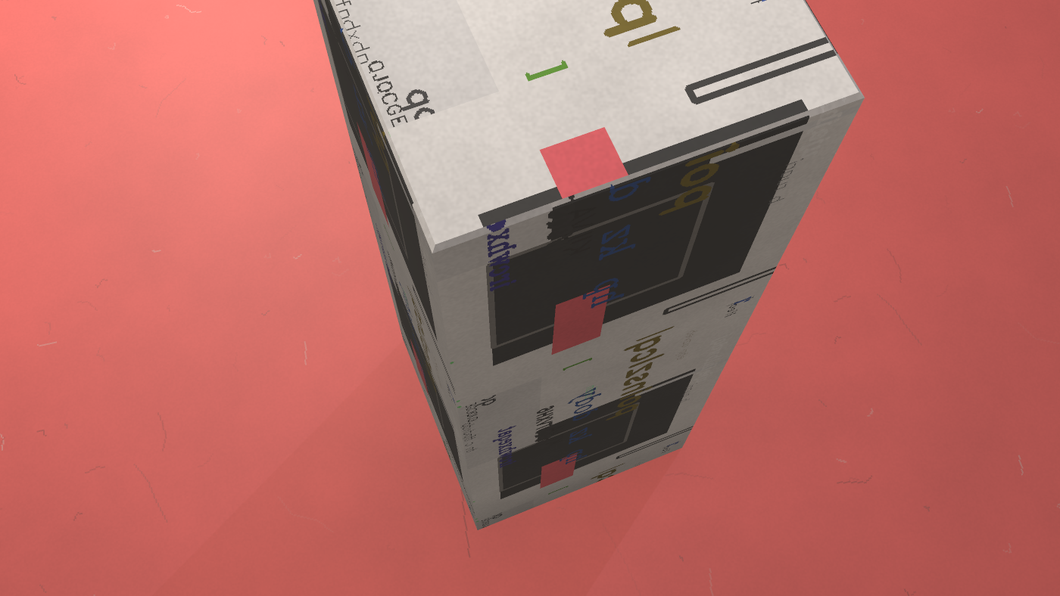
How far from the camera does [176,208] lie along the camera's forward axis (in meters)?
0.388

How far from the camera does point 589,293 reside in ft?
0.653

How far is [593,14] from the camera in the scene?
0.572 feet

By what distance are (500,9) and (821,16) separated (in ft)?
0.913

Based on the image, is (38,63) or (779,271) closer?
(779,271)

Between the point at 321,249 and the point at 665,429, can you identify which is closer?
the point at 665,429

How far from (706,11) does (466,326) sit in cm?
6.4

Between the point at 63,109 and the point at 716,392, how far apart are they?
24.9cm

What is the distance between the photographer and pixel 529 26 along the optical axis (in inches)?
6.83

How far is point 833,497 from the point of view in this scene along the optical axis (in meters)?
0.352

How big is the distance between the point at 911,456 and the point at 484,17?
0.795 ft

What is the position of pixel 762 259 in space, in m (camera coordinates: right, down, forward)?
(0.045, -0.008, 0.220)

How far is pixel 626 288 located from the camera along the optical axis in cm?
20.4

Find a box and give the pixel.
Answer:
[580, 210]

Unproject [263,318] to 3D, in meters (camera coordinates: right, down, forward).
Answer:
(-0.088, 0.007, 0.373)

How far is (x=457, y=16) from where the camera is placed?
0.571 ft

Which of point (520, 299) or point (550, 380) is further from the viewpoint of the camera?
point (550, 380)

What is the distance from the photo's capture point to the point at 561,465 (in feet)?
1.023
